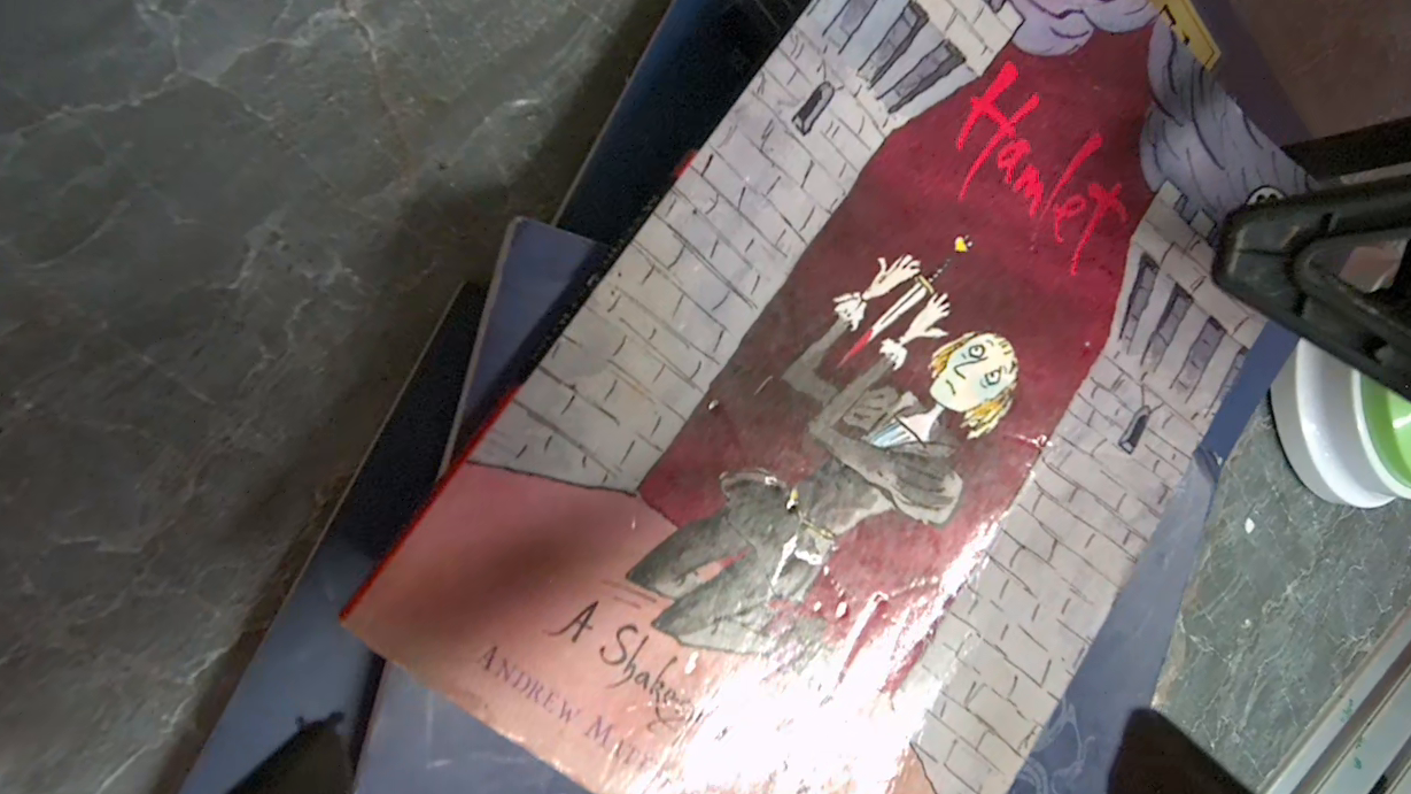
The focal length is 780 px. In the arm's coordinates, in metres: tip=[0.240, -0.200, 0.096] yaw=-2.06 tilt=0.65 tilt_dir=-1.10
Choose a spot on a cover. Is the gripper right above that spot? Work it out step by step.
Cover: at (759, 572)
Going straight down, the gripper lands at: (616, 618)
Offset right in the image ≈ 0.029 m
Offset up in the image ≈ 0.005 m
Image right, in the arm's axes = (cos(yaw), sin(yaw)) = (cos(-2.06), sin(-2.06)) = (-0.470, -0.883)
Image up, in the arm's axes = (-sin(yaw), cos(yaw)) = (0.883, -0.470)
Move = offset right × image right + offset up × image up = 0.029 × (-0.470, -0.883) + 0.005 × (0.883, -0.470) = (-0.009, -0.028) m
Goal = tip + move = (0.240, -0.200) + (-0.009, -0.028) = (0.231, -0.228) m
Distance to move = √((-0.009)² + (-0.028)²) = 0.029 m
Lined up (within 0.02 m)? 0.029 ≥ 0.02, so no
